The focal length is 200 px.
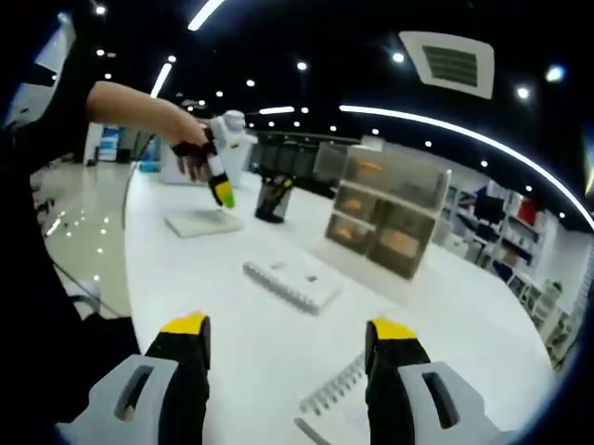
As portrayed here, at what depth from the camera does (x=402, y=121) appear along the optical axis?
140.85 inches

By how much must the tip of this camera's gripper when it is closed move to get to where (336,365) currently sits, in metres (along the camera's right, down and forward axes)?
(0.028, 0.064, 0.012)

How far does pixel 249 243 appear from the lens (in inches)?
13.63

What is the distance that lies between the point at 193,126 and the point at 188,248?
222 mm

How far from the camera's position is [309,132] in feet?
17.26

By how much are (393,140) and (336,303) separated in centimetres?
566.0

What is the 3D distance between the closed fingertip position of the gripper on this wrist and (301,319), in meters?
0.08

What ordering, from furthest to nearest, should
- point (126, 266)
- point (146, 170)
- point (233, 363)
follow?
point (146, 170) > point (126, 266) > point (233, 363)

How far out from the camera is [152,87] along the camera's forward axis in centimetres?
302.2

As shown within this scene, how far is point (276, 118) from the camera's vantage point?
5.11 metres

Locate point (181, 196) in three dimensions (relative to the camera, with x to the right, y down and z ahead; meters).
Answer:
(-0.338, -0.103, 0.535)

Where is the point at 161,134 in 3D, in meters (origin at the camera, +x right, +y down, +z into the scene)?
(-0.245, -0.179, 0.281)

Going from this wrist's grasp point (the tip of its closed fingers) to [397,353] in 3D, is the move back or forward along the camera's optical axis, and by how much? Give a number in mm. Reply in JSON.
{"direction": "back", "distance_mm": 61}

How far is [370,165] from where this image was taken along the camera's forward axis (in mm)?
268

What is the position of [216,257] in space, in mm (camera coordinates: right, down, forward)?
(-107, 40, 268)

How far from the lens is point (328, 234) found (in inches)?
17.90

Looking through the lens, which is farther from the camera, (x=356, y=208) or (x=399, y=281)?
(x=356, y=208)

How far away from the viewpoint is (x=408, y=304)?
0.848ft

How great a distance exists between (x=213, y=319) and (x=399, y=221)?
34.7cm

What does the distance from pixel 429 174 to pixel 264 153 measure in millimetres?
6213

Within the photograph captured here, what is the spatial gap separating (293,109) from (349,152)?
5.09m

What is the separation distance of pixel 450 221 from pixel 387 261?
482.1 centimetres

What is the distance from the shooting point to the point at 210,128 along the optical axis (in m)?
0.32

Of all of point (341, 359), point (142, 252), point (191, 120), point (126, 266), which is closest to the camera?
point (341, 359)

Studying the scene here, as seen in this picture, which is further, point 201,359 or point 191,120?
point 191,120

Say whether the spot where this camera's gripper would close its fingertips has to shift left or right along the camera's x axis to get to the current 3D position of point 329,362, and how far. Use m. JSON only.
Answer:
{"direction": "right", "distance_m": 0.023}
